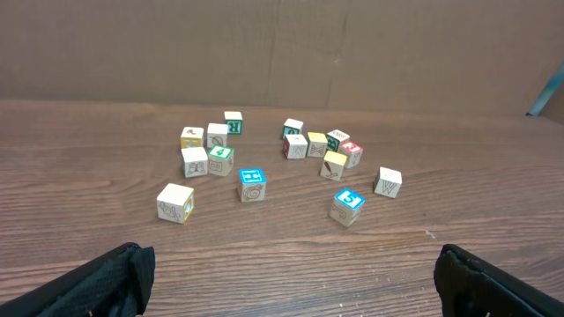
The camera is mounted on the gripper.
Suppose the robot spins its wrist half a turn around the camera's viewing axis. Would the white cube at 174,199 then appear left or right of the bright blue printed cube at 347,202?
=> Right
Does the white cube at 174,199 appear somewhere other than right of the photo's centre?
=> Yes
